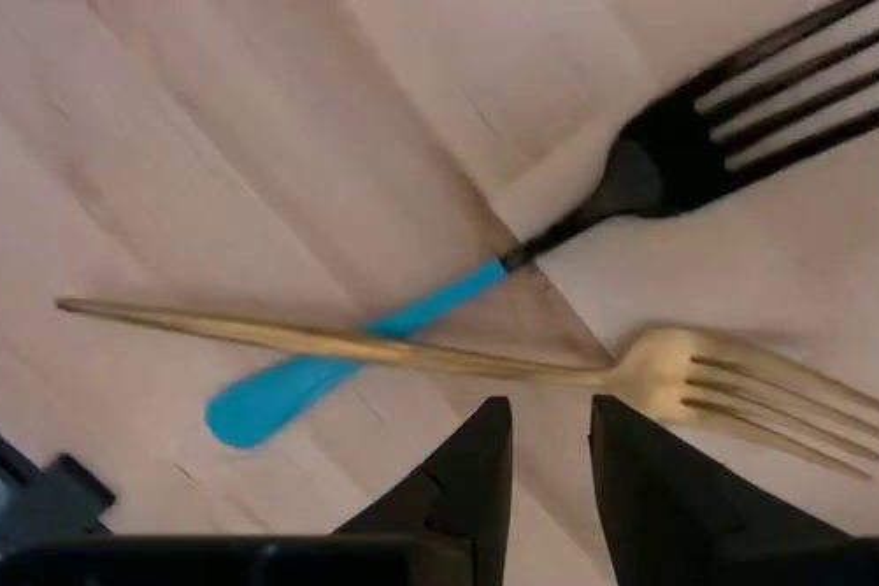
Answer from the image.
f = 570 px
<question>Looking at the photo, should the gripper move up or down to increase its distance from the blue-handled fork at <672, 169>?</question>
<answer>down</answer>
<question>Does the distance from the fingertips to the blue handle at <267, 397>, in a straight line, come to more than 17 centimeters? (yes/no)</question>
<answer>no</answer>
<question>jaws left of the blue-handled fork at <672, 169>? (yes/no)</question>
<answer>yes</answer>
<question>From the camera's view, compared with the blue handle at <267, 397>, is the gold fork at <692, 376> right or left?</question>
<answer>right</answer>
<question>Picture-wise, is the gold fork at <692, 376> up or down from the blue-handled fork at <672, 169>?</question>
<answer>down</answer>
